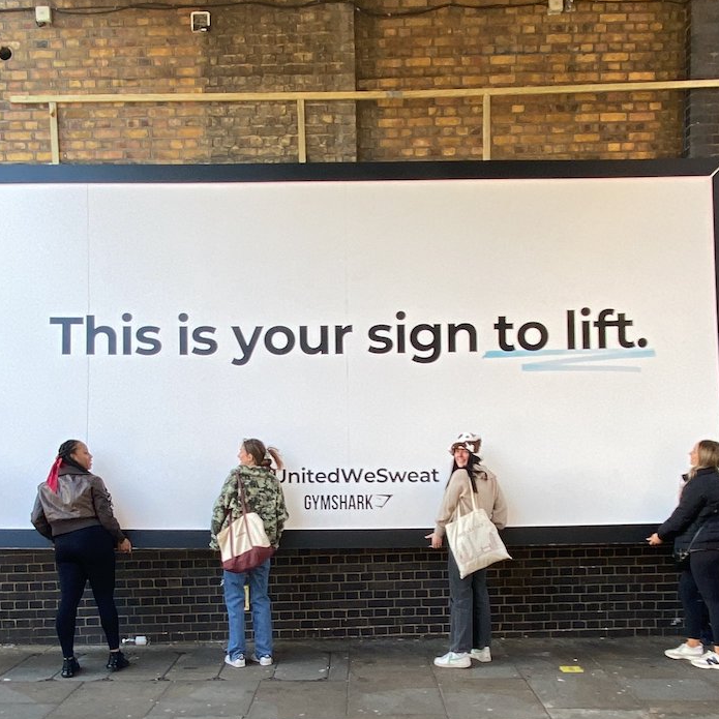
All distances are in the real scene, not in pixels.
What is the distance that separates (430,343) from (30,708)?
13.2 ft

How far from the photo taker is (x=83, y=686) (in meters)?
5.30

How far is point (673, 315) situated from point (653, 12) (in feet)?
9.36

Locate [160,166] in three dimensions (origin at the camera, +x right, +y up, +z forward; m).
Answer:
(-1.64, 1.58, 6.14)

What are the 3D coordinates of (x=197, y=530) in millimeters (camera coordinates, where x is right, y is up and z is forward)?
(-1328, -1397, 5877)

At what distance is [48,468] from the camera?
595 cm

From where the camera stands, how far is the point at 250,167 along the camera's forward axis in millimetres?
6154

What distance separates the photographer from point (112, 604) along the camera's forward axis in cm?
564

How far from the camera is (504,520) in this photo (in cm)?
579

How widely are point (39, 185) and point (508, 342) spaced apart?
4103mm

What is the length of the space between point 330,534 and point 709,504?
115 inches

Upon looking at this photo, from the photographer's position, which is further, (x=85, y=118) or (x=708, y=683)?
(x=85, y=118)

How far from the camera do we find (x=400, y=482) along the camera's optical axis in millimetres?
5934

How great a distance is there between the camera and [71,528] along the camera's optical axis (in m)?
5.47

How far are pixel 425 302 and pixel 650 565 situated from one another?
121 inches

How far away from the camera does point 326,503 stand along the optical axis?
232 inches

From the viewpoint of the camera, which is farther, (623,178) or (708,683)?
(623,178)

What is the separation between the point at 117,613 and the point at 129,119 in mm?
4329

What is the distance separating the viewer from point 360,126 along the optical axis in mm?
6806

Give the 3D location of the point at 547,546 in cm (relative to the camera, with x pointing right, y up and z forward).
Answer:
(163, -163, 629)

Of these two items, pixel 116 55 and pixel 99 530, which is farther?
pixel 116 55
